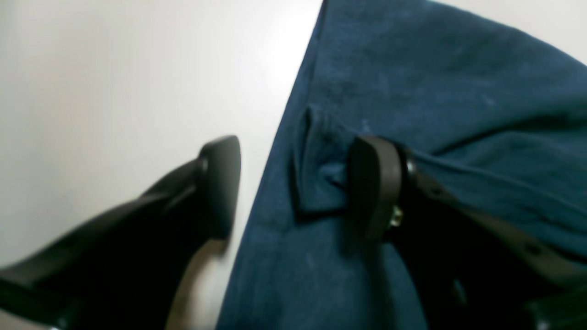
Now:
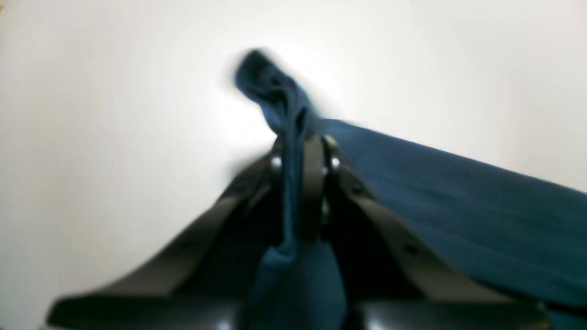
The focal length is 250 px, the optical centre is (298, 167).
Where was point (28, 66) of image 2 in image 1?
out of view
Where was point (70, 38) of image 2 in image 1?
out of view
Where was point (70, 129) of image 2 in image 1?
out of view
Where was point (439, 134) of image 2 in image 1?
out of view
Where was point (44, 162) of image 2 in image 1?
[96, 36]
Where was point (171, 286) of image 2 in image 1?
on the gripper
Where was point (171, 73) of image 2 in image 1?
out of view
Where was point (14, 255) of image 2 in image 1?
[65, 169]
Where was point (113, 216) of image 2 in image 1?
[199, 128]
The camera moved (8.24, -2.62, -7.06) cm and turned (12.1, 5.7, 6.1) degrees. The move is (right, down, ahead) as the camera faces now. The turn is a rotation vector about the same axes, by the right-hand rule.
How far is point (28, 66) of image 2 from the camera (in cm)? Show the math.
In image 1: out of view, so can't triangulate
Depth ~ 20.5 cm
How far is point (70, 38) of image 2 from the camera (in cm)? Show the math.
In image 1: out of view, so can't triangulate
Depth ~ 20.6 cm
